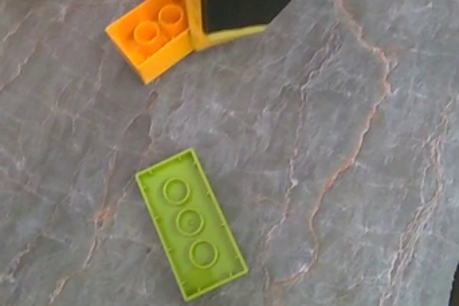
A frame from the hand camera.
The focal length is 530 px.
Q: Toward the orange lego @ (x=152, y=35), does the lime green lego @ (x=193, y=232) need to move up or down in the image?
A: up
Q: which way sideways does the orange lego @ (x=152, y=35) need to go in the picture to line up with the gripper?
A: right
